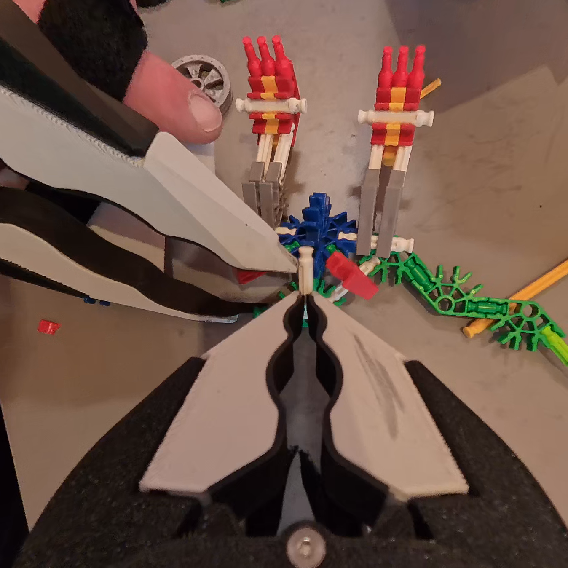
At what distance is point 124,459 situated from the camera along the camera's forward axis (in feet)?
0.218

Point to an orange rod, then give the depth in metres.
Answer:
[552, 277], 0.159 metres

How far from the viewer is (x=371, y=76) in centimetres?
20.7

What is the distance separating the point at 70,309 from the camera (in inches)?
7.21

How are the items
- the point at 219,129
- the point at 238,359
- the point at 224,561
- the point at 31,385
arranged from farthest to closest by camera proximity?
the point at 31,385 > the point at 219,129 > the point at 238,359 > the point at 224,561

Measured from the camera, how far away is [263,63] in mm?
158

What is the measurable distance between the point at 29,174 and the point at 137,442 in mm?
84

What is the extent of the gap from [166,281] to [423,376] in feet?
0.384

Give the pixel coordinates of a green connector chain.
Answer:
(451, 301)

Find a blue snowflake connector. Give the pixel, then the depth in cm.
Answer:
[317, 218], 15.3 cm

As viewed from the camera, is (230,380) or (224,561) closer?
(224,561)

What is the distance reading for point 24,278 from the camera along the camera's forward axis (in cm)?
14.8

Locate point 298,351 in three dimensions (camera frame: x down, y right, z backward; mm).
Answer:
(35, 8, -167)

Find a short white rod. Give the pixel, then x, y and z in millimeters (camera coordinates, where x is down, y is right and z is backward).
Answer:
(306, 268), at (-5, 10, -143)

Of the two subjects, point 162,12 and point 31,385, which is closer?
point 31,385

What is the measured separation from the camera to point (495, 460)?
62 millimetres

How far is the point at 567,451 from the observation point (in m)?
0.141

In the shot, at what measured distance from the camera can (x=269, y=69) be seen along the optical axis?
0.158 m

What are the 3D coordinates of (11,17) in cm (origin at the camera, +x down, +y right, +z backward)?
(-5.5, -5.8, -8.6)

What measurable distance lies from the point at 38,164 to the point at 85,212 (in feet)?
0.163

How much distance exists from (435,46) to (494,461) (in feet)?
0.747

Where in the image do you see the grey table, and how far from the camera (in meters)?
(560,474), 0.138 meters
